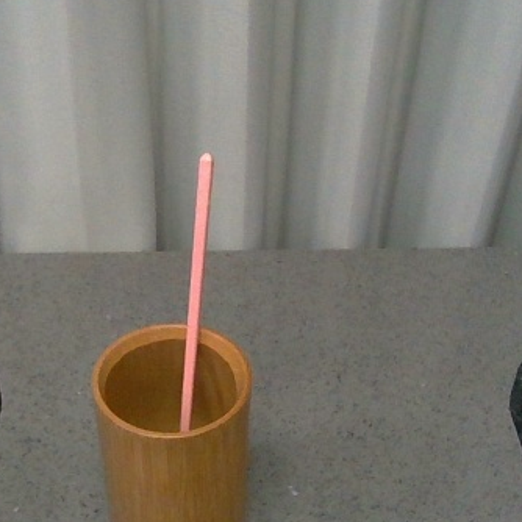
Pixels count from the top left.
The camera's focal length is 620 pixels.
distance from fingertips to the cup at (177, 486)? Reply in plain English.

22.1 centimeters, roughly.

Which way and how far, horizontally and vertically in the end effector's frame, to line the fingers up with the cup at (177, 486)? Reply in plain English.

Move 1.6 centimeters to the left and 18.3 centimeters down.

